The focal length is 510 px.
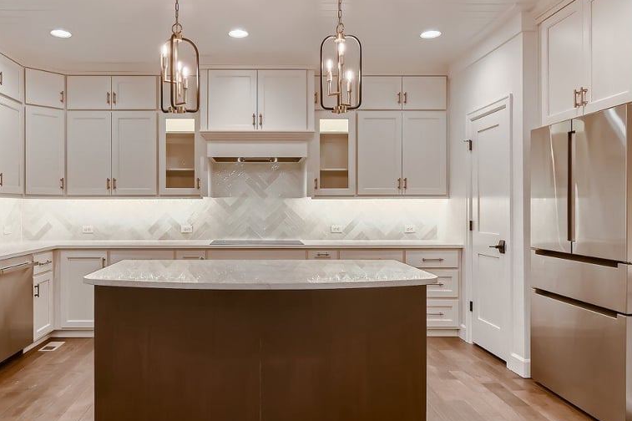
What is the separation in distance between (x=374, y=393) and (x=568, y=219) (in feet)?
5.34

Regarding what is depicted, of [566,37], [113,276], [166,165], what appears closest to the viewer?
[113,276]

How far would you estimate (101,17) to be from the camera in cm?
373

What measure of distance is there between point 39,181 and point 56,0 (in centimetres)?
200

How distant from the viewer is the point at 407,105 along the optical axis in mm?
5412

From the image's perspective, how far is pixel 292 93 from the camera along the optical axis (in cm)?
505

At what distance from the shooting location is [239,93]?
4.99 m

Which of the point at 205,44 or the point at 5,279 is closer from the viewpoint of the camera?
the point at 5,279

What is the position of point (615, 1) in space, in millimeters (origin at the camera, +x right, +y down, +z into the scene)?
(1678, -1186, 3109)

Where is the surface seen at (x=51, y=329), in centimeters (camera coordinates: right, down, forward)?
(-252, 114, 466)

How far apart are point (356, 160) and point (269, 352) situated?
2.91 meters

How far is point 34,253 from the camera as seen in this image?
4242 millimetres

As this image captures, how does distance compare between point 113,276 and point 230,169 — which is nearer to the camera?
point 113,276

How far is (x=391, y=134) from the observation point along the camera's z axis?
539cm

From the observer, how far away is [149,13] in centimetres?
370

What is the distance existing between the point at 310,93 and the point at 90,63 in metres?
2.22

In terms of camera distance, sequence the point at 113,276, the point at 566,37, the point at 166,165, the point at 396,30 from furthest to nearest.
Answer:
1. the point at 166,165
2. the point at 396,30
3. the point at 566,37
4. the point at 113,276

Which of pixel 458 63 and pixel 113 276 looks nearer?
pixel 113 276

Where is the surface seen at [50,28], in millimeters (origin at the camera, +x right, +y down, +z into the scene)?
(-2140, -1464, 3914)

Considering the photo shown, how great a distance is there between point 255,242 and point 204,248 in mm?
540

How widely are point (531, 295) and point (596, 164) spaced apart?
3.75 feet

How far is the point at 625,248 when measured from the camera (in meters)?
2.93

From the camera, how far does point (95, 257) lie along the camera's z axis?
4.74 m
